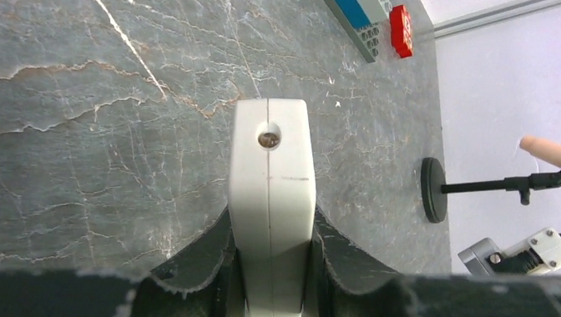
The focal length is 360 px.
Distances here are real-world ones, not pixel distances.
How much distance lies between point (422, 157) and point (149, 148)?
539mm

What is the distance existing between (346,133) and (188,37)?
0.686ft

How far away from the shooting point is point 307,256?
9.5 cm

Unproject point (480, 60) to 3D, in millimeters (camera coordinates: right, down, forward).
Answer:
(460, -226, 820)

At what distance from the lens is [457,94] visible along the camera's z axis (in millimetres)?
837

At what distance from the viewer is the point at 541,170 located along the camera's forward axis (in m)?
0.715

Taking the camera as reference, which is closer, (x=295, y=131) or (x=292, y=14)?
(x=295, y=131)

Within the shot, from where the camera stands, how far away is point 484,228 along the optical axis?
0.754 metres

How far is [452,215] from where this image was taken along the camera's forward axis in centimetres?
79.3

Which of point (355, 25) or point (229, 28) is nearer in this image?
point (229, 28)

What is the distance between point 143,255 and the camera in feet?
0.559

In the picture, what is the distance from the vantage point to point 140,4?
18.4 cm

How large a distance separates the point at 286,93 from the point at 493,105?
68.6 cm

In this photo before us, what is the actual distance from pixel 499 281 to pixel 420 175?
0.598 m

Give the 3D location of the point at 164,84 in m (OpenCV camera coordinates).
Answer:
(-0.062, -0.039, 0.191)

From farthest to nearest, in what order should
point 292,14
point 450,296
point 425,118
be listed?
point 425,118
point 292,14
point 450,296

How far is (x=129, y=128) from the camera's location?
0.172 meters
